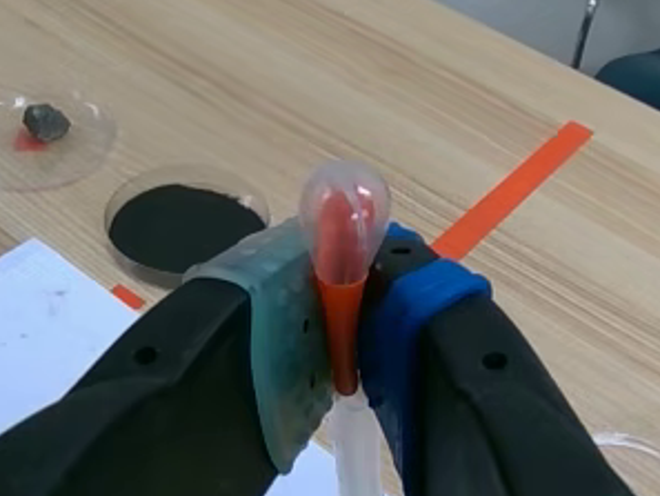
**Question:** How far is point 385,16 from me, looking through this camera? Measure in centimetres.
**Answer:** Seen from the camera, point 385,16 lies at a depth of 69.1 cm.

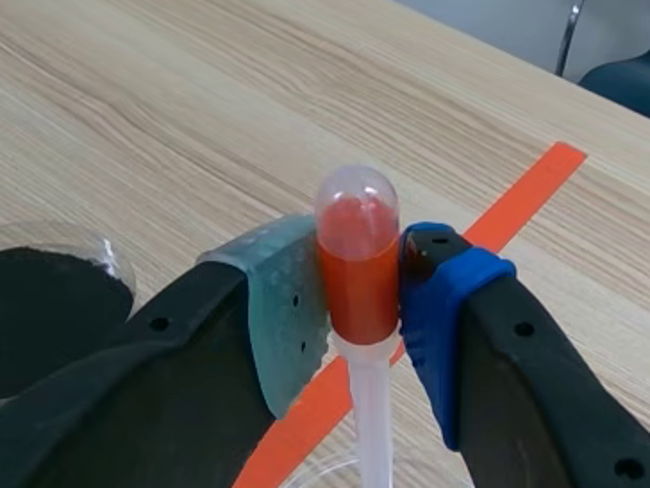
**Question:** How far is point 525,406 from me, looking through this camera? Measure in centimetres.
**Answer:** Seen from the camera, point 525,406 lies at a depth of 7.2 cm.

